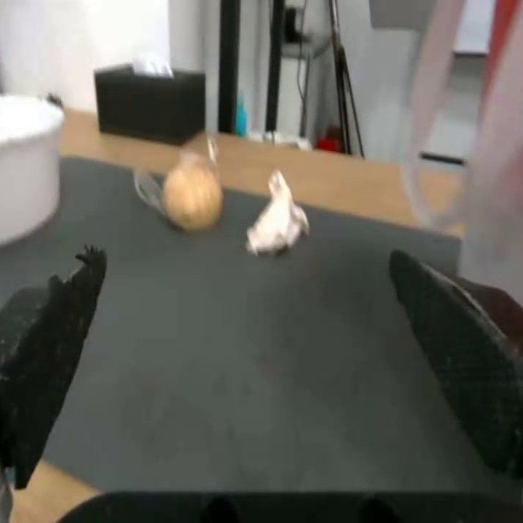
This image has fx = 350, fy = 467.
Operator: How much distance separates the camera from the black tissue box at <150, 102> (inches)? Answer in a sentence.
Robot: The camera sees the black tissue box at <150, 102> at a depth of 28 in.
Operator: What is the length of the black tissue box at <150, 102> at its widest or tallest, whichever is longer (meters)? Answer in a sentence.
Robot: From one end to the other, the black tissue box at <150, 102> is roughly 0.23 m.
